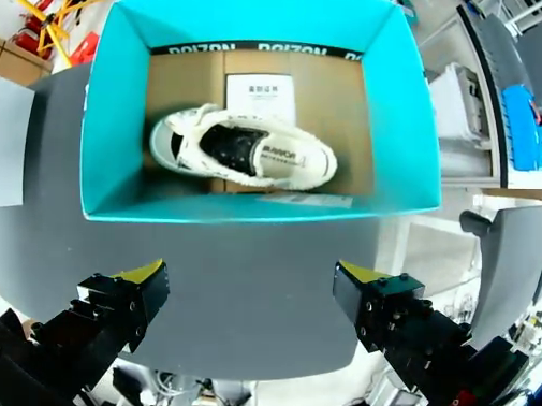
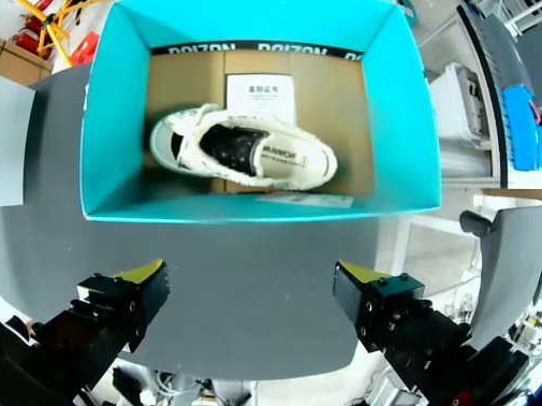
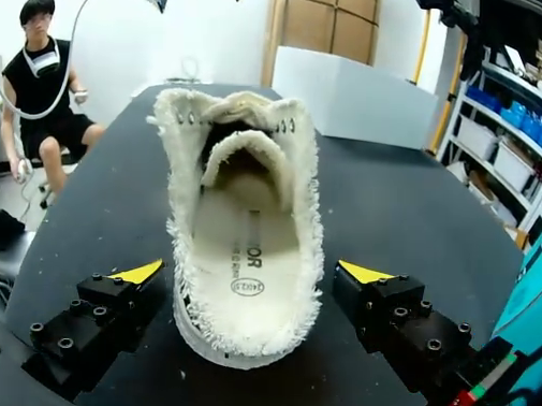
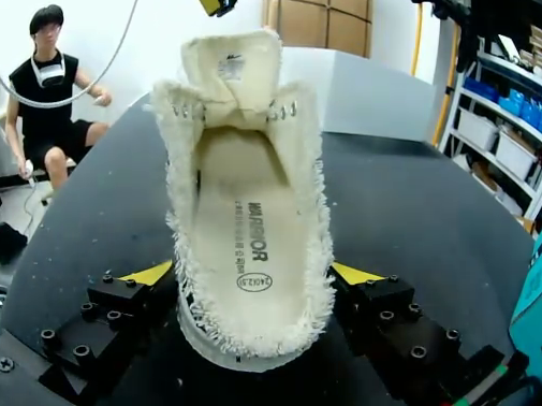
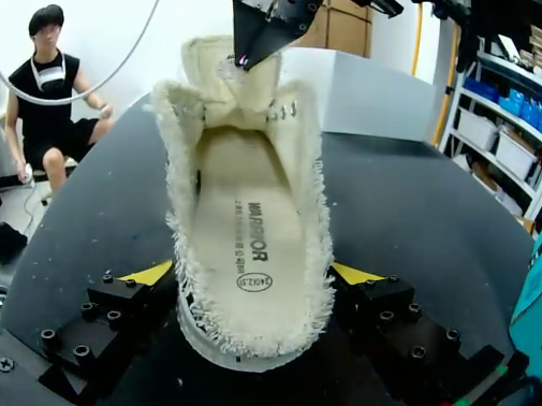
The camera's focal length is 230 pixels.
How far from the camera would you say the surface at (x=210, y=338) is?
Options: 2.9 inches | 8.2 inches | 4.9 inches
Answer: 2.9 inches
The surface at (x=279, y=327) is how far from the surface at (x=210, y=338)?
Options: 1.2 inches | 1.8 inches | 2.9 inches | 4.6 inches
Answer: 1.2 inches
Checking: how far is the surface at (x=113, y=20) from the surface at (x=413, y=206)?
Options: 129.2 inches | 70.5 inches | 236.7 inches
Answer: 70.5 inches
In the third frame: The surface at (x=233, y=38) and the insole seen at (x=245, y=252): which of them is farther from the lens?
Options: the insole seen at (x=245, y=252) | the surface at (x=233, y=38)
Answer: the surface at (x=233, y=38)
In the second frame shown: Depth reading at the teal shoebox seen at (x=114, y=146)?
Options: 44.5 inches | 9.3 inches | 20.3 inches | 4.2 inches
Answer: 9.3 inches
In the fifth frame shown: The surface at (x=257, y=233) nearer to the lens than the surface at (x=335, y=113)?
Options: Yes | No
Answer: Yes
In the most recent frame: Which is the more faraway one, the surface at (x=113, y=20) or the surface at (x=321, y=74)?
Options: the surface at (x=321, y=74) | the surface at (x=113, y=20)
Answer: the surface at (x=113, y=20)
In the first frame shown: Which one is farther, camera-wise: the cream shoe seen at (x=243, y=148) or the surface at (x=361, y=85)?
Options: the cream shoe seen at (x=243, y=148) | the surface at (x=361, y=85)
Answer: the surface at (x=361, y=85)
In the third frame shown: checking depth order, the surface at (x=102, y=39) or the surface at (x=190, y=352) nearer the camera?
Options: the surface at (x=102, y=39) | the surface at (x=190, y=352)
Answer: the surface at (x=190, y=352)
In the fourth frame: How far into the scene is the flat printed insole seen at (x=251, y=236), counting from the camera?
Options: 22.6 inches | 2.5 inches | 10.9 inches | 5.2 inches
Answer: 5.2 inches
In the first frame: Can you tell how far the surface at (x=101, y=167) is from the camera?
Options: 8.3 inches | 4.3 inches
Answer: 8.3 inches
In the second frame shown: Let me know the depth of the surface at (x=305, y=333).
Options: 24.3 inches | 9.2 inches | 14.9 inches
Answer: 14.9 inches
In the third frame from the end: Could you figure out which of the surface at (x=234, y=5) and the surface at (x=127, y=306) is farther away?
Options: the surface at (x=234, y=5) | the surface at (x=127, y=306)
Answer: the surface at (x=234, y=5)
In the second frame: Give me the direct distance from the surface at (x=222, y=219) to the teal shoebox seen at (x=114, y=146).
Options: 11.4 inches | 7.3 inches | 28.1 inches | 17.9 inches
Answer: 7.3 inches
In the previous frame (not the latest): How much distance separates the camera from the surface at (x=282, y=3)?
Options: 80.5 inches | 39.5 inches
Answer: 39.5 inches
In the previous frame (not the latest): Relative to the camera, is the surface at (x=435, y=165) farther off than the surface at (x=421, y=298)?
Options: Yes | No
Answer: Yes
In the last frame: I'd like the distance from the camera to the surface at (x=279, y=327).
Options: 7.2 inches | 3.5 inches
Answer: 3.5 inches
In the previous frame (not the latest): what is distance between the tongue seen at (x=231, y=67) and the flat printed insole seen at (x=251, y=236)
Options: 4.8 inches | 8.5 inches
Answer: 4.8 inches
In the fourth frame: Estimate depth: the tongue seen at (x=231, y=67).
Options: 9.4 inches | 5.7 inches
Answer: 5.7 inches
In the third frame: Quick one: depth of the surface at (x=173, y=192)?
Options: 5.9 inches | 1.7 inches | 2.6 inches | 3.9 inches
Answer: 3.9 inches
